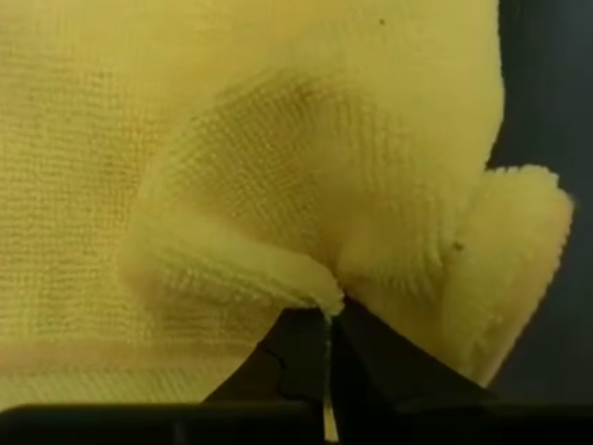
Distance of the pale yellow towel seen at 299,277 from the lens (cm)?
approximately 9.8 cm

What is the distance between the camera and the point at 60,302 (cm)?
approximately 10.1 cm

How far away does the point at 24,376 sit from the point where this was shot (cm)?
approximately 9.9 cm

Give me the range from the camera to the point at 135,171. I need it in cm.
approximately 10.6 cm

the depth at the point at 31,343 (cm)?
approximately 9.9 cm

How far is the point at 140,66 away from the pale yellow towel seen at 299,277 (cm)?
approximately 6.1 cm

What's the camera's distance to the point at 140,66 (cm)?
approximately 10.5 cm

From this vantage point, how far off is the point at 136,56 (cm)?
approximately 10.5 cm

